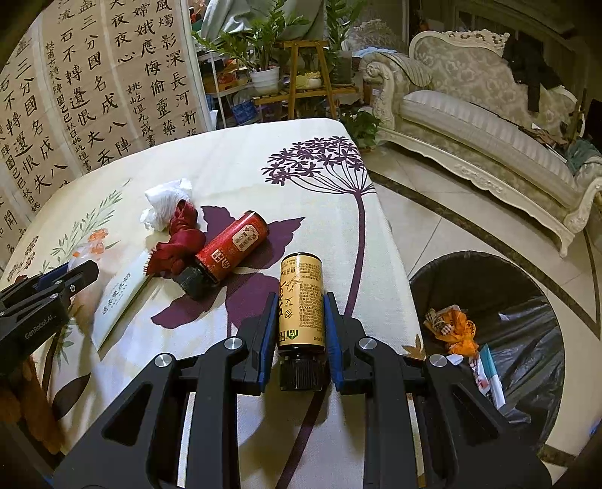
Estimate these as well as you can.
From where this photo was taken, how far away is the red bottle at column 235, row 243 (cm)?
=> I'd say 14.5 centimetres.
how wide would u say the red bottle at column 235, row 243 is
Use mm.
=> 23 millimetres, roughly.
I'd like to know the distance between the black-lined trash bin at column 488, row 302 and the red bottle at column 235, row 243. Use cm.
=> Close to 33.7 centimetres.
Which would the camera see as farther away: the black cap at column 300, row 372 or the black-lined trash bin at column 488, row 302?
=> Farther: the black-lined trash bin
